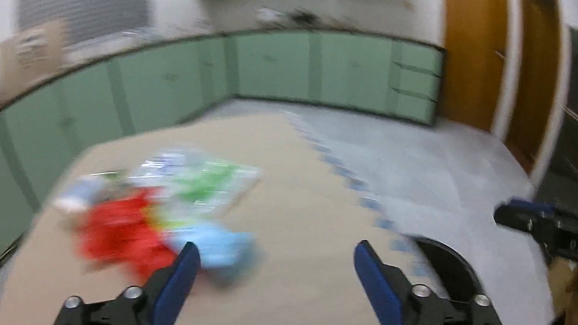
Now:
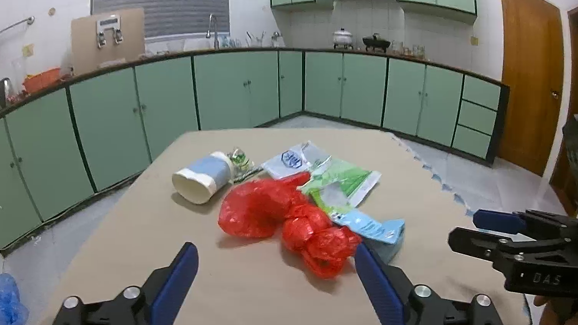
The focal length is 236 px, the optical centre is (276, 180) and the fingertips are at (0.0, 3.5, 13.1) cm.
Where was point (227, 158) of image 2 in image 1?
[101, 177]
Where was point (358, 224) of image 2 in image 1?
[205, 240]
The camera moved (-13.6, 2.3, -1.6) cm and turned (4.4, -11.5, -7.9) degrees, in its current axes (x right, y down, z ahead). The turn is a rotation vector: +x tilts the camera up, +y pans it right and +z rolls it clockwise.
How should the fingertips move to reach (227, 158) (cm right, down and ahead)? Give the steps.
Same point in image 1: (101, 177)
Lens distortion: too large to triangulate
Depth ≈ 34.9 cm
Right of the camera ≈ -7.4 cm
Down from the camera ≈ -3.2 cm
Offset = (right, down, depth) - fingertips = (-7.4, -3.2, 34.9) - (0.0, 3.5, 13.1) = (-7.4, -6.7, 21.8) cm
Is that point where the fingertips would close? no
